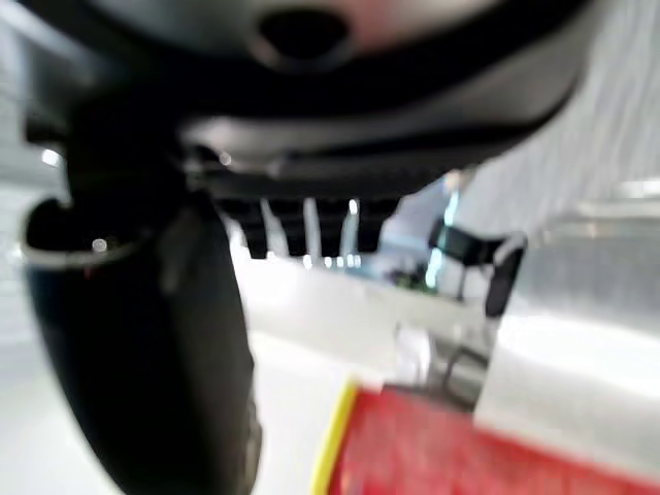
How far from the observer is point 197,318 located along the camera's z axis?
0.214 feet

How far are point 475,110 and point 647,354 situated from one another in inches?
13.34

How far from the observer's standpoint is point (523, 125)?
0.062 m

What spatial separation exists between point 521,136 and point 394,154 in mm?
28

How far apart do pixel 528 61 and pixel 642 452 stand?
12.33 inches

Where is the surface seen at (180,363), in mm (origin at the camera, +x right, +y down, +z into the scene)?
(-29, 21, 62)

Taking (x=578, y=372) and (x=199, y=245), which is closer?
(x=199, y=245)

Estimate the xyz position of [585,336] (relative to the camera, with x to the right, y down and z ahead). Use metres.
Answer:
(0.236, 0.073, 0.287)

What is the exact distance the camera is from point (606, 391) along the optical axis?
0.830ft

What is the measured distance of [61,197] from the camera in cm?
5.3

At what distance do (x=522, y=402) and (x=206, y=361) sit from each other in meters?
0.299

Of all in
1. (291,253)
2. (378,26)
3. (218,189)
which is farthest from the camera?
(291,253)

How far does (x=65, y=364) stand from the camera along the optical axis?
5.2 cm

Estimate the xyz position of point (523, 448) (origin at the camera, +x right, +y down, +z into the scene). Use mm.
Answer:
(94, 92, 151)

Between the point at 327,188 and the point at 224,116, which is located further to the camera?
the point at 327,188

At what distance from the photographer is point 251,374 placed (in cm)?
9.5

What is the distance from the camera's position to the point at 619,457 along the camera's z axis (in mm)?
226

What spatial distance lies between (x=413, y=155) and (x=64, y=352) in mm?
71

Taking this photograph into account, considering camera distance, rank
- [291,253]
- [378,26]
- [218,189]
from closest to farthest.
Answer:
[378,26]
[218,189]
[291,253]

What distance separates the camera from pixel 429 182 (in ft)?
0.246

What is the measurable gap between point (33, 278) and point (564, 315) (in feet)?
1.266

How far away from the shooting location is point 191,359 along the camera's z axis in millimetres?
65

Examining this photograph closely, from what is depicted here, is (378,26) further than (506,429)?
No
